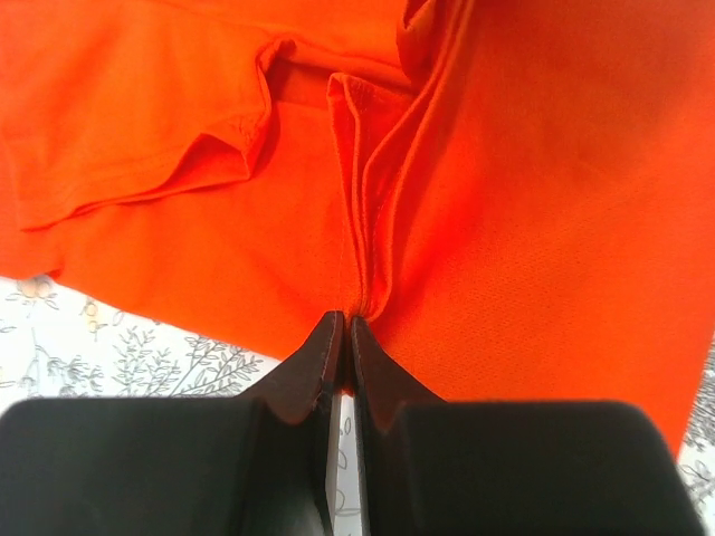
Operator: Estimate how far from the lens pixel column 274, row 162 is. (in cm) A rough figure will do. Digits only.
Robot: 20
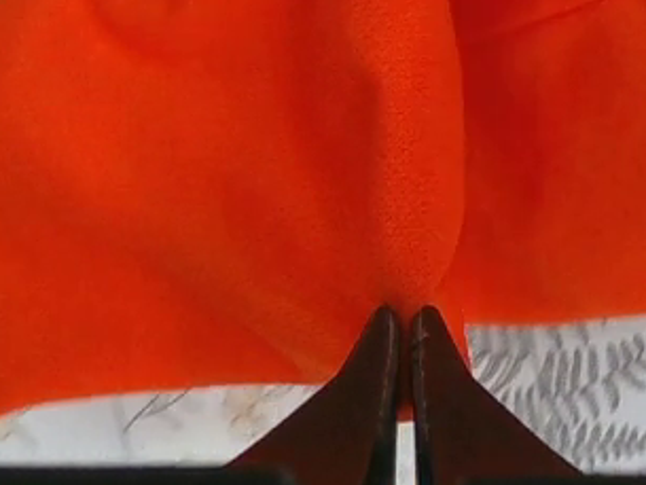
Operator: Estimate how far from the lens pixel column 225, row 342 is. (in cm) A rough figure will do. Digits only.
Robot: 23
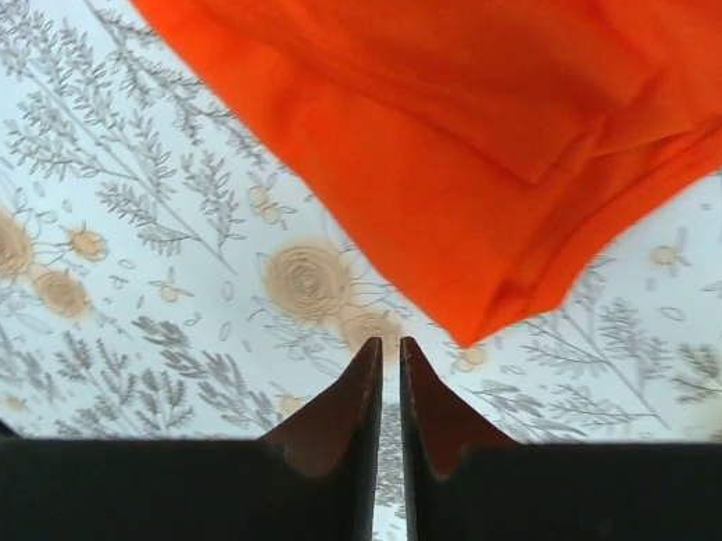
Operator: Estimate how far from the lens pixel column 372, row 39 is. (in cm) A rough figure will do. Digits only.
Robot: 19
